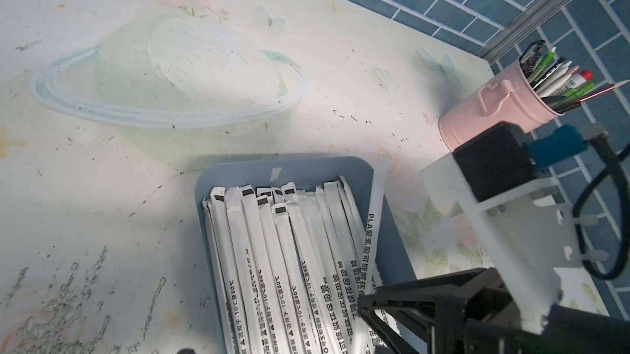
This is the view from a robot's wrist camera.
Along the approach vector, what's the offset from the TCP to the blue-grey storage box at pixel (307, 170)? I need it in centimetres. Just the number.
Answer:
17.6
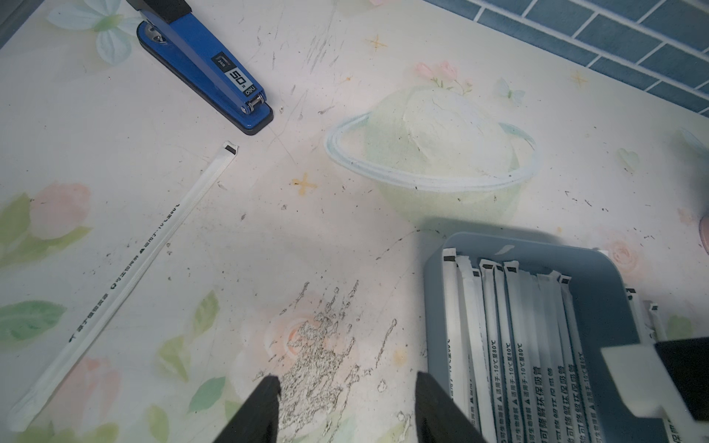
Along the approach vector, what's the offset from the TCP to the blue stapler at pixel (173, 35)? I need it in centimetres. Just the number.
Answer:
19.9
